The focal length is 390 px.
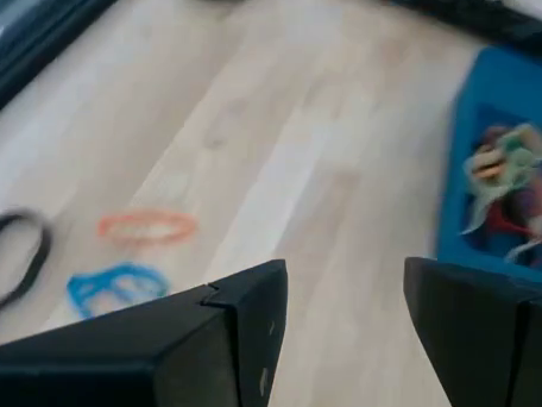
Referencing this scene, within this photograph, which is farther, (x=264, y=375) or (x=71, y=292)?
(x=71, y=292)

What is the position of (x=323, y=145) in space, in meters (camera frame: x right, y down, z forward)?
(0.057, -0.061, 0.406)

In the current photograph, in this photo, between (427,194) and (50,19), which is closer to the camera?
(427,194)

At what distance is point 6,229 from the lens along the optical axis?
13.54 inches

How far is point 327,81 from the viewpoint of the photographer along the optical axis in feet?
1.465

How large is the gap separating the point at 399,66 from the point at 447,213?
219mm

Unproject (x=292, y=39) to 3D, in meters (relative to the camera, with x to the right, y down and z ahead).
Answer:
(0.028, -0.200, 0.472)

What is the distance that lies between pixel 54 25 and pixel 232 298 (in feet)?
1.542

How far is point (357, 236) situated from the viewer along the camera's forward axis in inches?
14.28

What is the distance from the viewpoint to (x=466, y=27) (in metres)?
0.502

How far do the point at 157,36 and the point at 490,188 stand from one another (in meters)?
0.397

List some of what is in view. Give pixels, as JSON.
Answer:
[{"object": "blue band", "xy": [114, 283]}, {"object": "orange band", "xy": [146, 229]}]

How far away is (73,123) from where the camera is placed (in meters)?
0.395

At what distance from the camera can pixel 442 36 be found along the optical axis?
1.638 feet

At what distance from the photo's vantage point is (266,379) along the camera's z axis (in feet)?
0.274

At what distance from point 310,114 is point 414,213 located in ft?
0.506

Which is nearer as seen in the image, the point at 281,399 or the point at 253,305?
the point at 253,305

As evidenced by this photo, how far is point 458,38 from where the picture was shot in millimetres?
501
